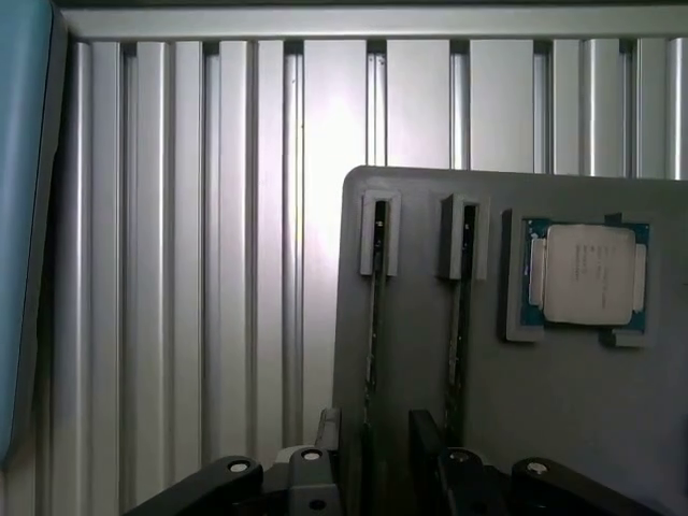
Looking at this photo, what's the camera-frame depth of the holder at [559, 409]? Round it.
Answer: 19 cm
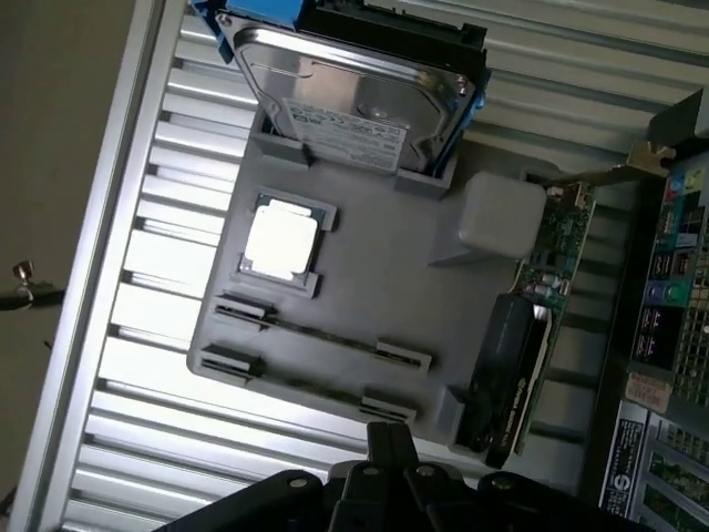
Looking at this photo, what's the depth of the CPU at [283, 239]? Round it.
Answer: 29 cm
